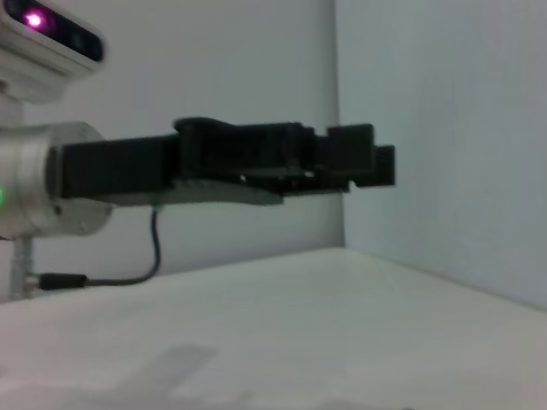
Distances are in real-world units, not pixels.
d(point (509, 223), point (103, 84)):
434 mm
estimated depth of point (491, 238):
664 mm
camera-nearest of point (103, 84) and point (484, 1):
point (484, 1)
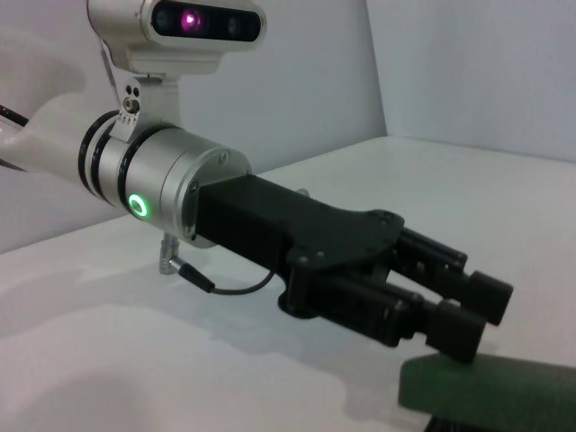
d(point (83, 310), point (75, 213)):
288 mm
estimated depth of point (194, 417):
298 mm
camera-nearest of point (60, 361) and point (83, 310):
point (60, 361)
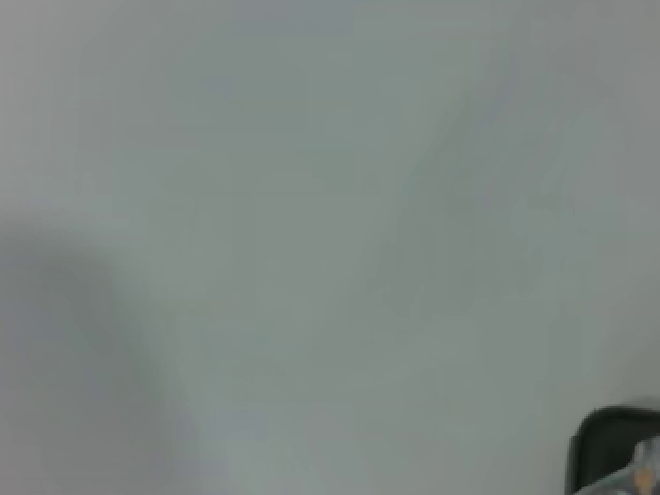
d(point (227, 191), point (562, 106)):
90 mm
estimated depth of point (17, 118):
332 mm
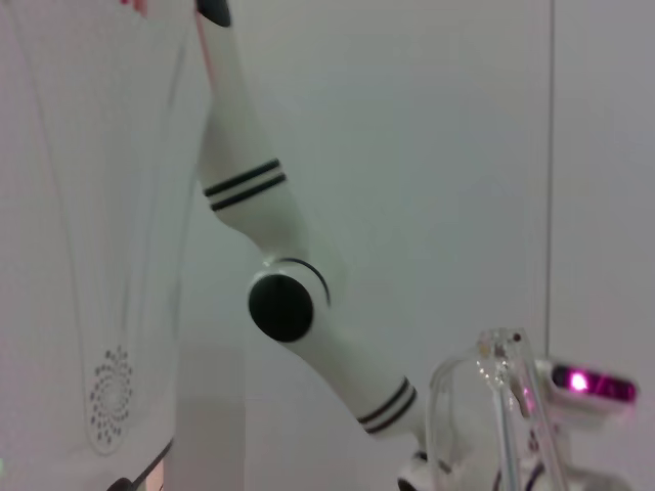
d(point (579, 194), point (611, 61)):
168 mm
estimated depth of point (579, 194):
795 mm
